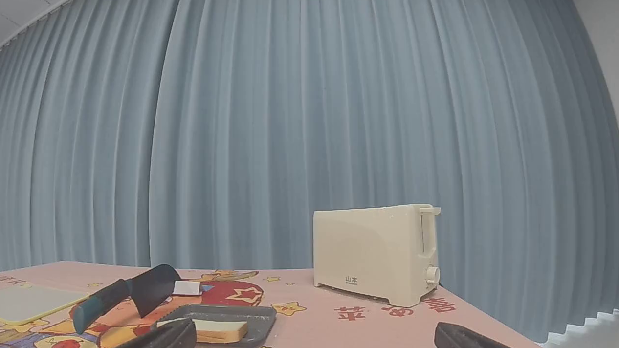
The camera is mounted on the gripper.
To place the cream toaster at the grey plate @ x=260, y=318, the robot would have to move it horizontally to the left in the image.
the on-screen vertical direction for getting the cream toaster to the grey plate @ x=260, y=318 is down
